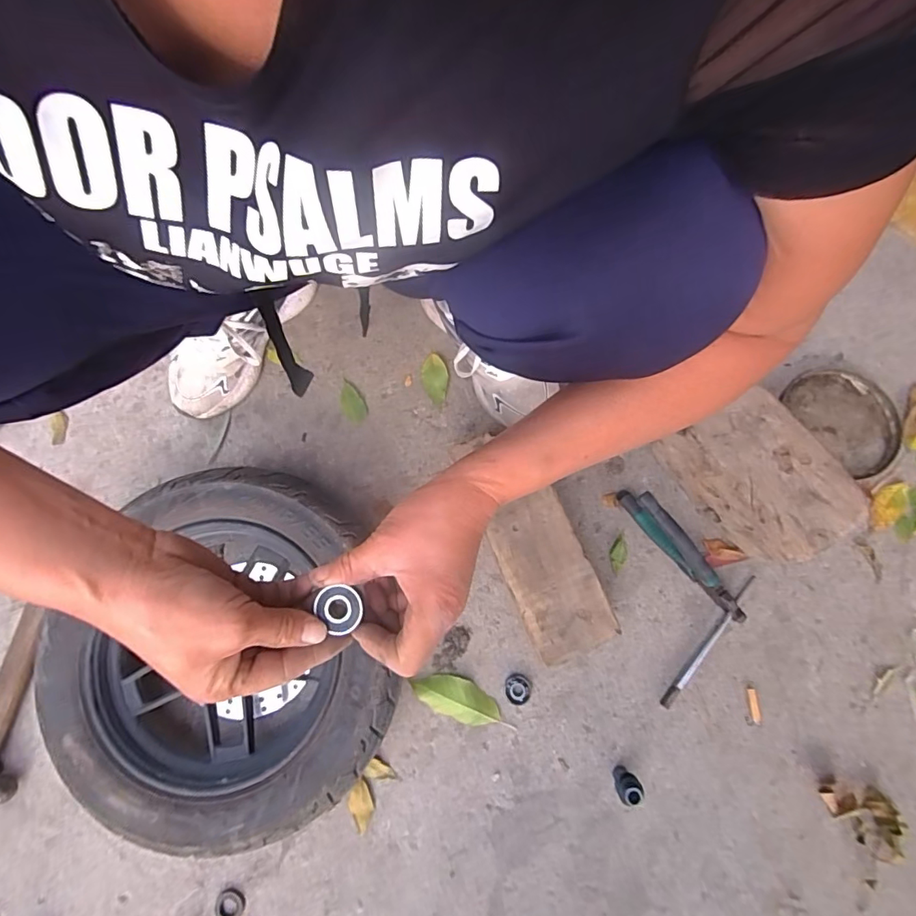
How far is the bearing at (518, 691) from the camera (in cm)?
57.1
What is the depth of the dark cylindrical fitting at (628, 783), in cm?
52.9
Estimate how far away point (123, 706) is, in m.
0.500
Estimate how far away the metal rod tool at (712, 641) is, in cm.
57.8
